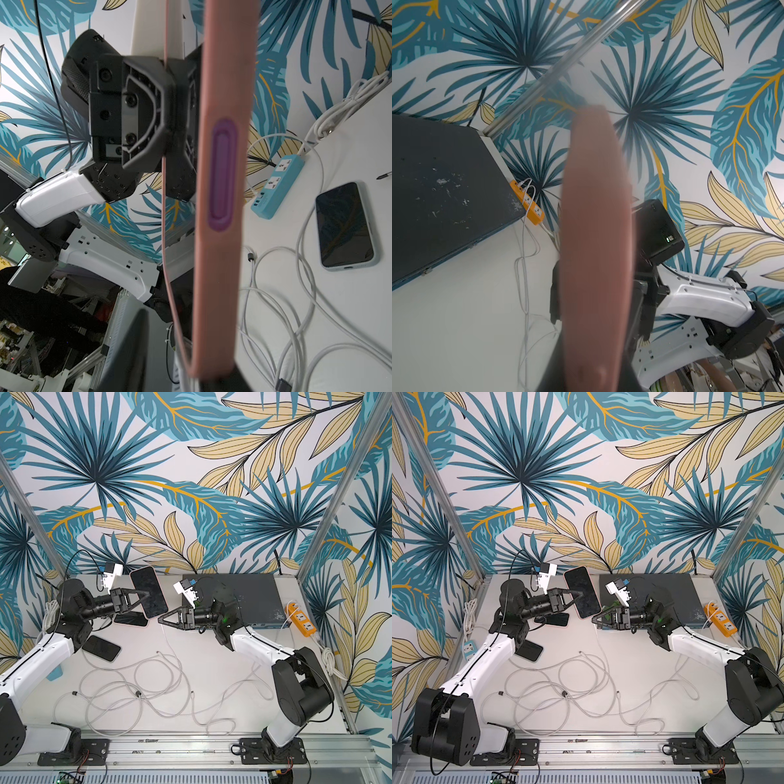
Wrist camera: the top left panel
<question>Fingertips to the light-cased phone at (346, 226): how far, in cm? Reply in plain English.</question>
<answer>The light-cased phone at (346, 226) sits 38.3 cm from the gripper's fingertips.</answer>
